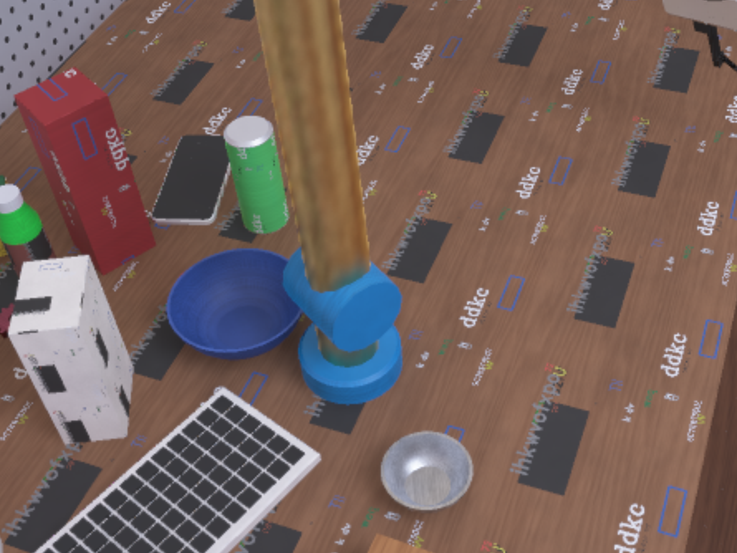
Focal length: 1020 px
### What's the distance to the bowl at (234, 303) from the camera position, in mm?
1089

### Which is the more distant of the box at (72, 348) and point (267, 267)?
point (267, 267)

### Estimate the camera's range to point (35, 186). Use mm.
1258

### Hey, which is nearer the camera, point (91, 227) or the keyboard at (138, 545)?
keyboard at (138, 545)

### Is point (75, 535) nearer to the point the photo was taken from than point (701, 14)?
Yes

